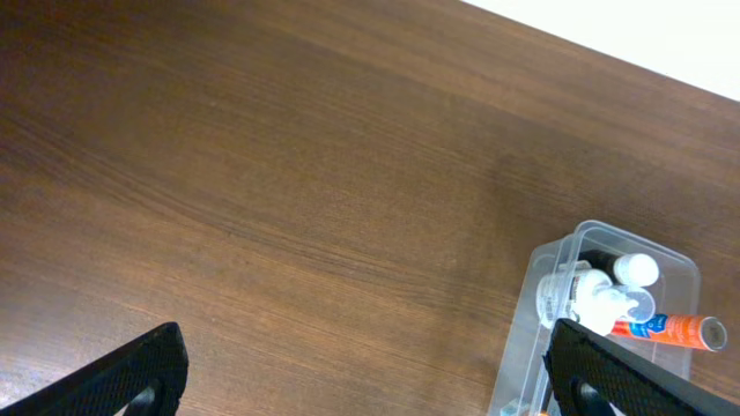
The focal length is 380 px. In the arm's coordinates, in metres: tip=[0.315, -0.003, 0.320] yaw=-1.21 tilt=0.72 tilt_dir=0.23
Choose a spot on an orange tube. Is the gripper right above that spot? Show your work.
Orange tube: pixel (689, 331)
Spot straight below the gripper: (334, 313)
Offset right in the image ≈ 0.297 m
Offset up in the image ≈ -0.012 m
Image right, in the arm's axes = (cos(yaw), sin(yaw)) = (cos(-1.21), sin(-1.21)) = (0.353, -0.936)
Image up, in the arm's axes = (-sin(yaw), cos(yaw)) = (0.936, 0.353)
Move = offset right × image right + offset up × image up = 0.297 × (0.353, -0.936) + (-0.012) × (0.936, 0.353) = (0.094, -0.282) m
New position = tip + move = (0.315, -0.003) + (0.094, -0.282) = (0.409, -0.285) m
Length of the move = √(0.094² + (-0.282)²) = 0.297 m
Lined up (within 0.02 m)? 0.297 ≥ 0.02, so no
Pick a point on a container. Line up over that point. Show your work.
Container: pixel (517, 362)
Spot straight below the gripper: (334, 313)
Offset right in the image ≈ 0.208 m
Offset up in the image ≈ -0.054 m
Image right, in the arm's axes = (cos(yaw), sin(yaw)) = (cos(-1.21), sin(-1.21)) = (0.353, -0.936)
Image up, in the arm's axes = (-sin(yaw), cos(yaw)) = (0.936, 0.353)
Move = offset right × image right + offset up × image up = 0.208 × (0.353, -0.936) + (-0.054) × (0.936, 0.353) = (0.023, -0.214) m
New position = tip + move = (0.315, -0.003) + (0.023, -0.214) = (0.338, -0.217) m
Length of the move = √(0.023² + (-0.214)²) = 0.215 m
Lined up before moving (within 0.02 m)? 0.215 ≥ 0.02, so no
